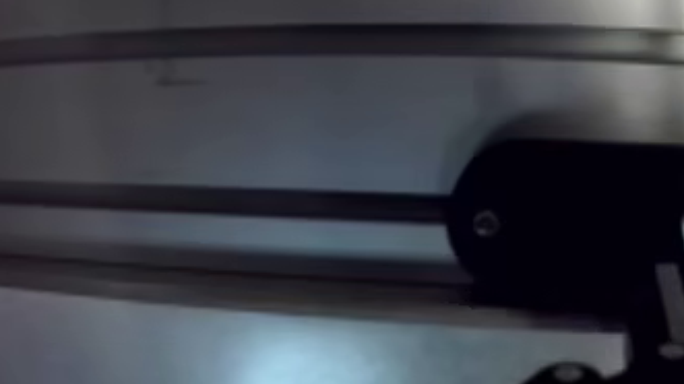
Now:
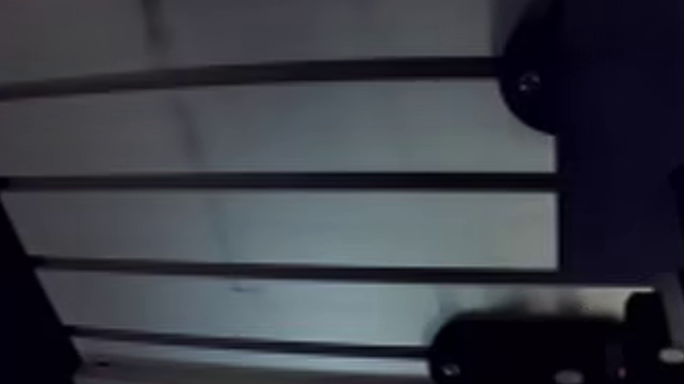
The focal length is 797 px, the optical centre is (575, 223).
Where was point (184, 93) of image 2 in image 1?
out of view
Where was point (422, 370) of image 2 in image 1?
[436, 243]
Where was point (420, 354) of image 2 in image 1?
[433, 212]
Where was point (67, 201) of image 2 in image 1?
out of view
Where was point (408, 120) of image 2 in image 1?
out of view
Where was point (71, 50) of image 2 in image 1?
out of view
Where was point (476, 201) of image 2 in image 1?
out of view
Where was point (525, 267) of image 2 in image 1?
[623, 28]
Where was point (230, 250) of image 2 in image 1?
[173, 3]
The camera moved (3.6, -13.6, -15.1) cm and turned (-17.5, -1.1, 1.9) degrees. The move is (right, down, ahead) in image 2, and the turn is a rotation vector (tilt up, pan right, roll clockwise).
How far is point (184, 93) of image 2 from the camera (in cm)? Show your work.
In image 1: out of view, so can't triangulate
Depth ≈ 28.5 cm
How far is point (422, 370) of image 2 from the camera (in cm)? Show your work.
In image 1: (436, 243)
Lens distortion: small
Corrected for the turn = (436, 243) rotated by (17.5, 1.1, -1.9) degrees = (443, -1)
Parallax in y = -1 - 370 = -371 px
Pixels from centre = -1 - 223 = -224 px
Depth = (focal length · move down - pixels from centre · move ahead) / parallax = (797 · (-13.6) - (-224) · (-15.1)) / (-371) = (-10839.2 - 3382.4) / (-371) = -14221.6 / (-371) = 38.3 cm
